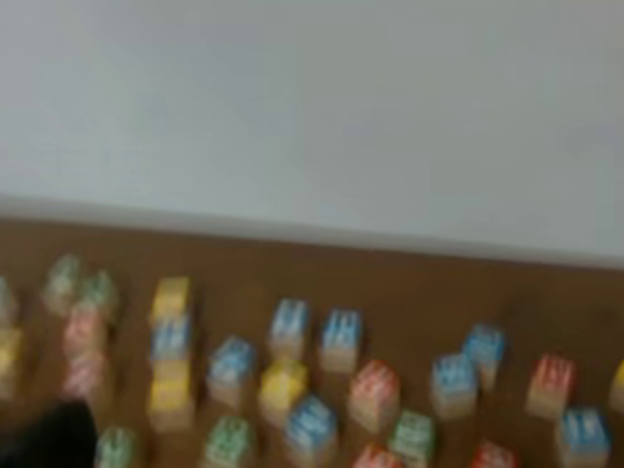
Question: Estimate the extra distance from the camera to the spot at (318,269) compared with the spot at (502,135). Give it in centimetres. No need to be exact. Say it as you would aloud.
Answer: Nine centimetres

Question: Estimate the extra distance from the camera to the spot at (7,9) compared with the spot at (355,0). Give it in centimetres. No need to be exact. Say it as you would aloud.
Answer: Twelve centimetres

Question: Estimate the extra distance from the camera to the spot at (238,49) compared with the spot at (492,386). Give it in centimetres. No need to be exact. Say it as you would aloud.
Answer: Ten centimetres

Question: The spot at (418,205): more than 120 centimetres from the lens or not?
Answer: No

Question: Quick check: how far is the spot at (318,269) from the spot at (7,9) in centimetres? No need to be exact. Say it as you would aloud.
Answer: Forty-four centimetres

